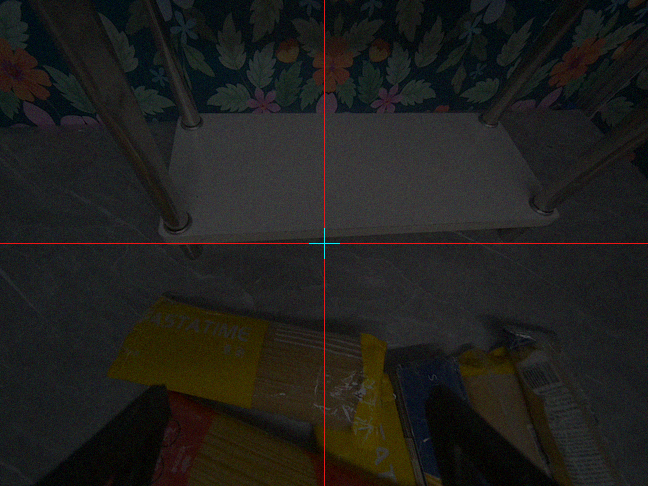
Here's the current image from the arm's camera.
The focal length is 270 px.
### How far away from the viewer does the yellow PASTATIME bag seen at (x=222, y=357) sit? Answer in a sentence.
In this image, the depth of the yellow PASTATIME bag seen at (x=222, y=357) is roughly 25.7 centimetres.

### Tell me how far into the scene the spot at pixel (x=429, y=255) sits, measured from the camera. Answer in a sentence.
The distance between the lens and the spot at pixel (x=429, y=255) is 40.1 centimetres.

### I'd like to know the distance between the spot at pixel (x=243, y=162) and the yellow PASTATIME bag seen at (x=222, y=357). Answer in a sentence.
The 3D distance between the spot at pixel (x=243, y=162) and the yellow PASTATIME bag seen at (x=222, y=357) comes to 22.5 centimetres.

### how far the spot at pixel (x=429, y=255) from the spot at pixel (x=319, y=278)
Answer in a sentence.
The estimated distance from the spot at pixel (x=319, y=278) to the spot at pixel (x=429, y=255) is 16.4 centimetres.

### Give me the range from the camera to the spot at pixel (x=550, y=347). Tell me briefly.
The depth of the spot at pixel (x=550, y=347) is 32.4 centimetres.

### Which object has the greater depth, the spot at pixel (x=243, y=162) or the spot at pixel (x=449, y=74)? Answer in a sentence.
Checking the spot at pixel (x=243, y=162) against the spot at pixel (x=449, y=74), the farther from the camera turns out to be the spot at pixel (x=449, y=74).

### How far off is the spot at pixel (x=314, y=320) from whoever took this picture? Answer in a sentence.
By my estimate, the spot at pixel (x=314, y=320) is 33.1 centimetres from the camera.

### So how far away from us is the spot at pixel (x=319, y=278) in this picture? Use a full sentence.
The distance from the camera to the spot at pixel (x=319, y=278) comes out to 35.9 centimetres.

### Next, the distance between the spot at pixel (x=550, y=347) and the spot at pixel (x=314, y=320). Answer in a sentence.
The actual distance between the spot at pixel (x=550, y=347) and the spot at pixel (x=314, y=320) is close to 26.5 centimetres.

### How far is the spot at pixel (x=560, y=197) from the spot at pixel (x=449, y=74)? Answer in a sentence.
Measured point to point, the spot at pixel (x=560, y=197) and the spot at pixel (x=449, y=74) are 31.5 centimetres apart.

